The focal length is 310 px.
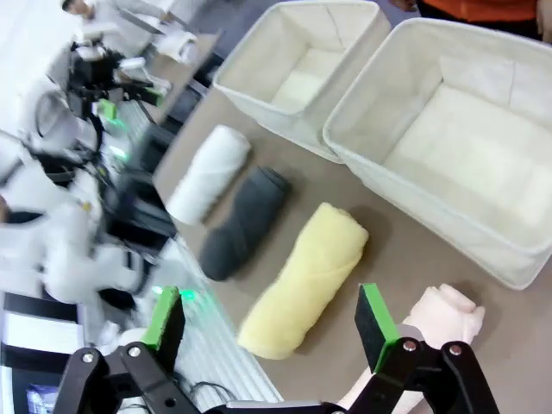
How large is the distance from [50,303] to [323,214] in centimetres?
114.9

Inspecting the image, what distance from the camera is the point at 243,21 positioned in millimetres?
2780

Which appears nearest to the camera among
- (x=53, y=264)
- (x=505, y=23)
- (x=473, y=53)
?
(x=473, y=53)

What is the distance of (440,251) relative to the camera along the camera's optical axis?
1.109ft

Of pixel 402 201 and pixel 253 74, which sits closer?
pixel 402 201

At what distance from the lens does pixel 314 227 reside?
38.0 cm

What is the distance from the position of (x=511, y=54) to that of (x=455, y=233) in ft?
0.72

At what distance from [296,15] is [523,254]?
0.56 meters

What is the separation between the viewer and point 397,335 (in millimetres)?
100

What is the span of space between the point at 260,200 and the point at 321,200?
0.09 meters

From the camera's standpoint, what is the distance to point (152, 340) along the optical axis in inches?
3.87

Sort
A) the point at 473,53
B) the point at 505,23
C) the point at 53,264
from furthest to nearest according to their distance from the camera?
the point at 53,264, the point at 505,23, the point at 473,53

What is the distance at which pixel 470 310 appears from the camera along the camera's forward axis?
10.21 inches

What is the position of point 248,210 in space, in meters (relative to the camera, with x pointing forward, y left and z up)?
(0.491, 0.045, 0.005)

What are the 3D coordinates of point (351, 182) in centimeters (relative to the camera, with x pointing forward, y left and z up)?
(45.6, -11.1, 4.5)

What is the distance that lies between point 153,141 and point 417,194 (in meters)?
1.88

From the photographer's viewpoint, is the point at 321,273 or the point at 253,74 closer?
the point at 321,273

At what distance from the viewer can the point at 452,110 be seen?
0.38m

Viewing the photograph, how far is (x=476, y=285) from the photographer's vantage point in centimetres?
29.5

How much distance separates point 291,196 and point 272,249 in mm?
95

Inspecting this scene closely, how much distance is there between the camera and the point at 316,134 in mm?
401

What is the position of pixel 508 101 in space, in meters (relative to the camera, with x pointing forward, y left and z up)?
(0.308, -0.299, 0.144)

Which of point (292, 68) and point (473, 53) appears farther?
point (292, 68)
